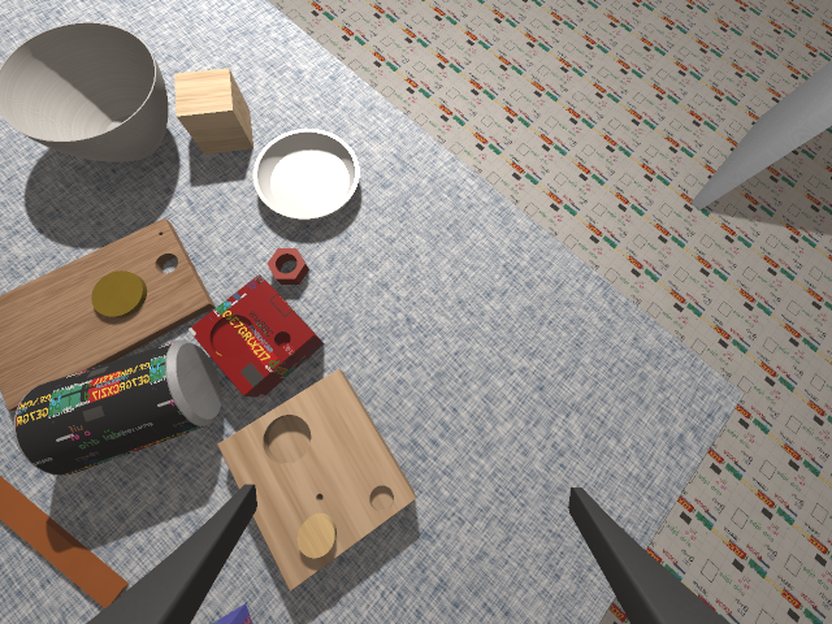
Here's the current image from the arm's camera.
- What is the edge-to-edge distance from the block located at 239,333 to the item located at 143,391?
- 6 mm
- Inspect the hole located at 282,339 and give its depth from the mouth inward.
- 8 mm
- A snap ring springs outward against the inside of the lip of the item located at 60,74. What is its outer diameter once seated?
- 134 mm
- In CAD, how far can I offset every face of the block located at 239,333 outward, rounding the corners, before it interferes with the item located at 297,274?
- 7 mm
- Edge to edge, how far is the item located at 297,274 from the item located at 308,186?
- 31 mm
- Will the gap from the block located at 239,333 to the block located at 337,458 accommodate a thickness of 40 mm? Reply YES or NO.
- NO
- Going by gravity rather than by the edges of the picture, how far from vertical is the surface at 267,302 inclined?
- 90°
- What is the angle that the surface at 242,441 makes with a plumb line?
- 90°
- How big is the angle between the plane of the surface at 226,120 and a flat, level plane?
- 90°
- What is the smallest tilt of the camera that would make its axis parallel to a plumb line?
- 15°
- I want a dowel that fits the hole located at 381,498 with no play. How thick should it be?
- 19 mm
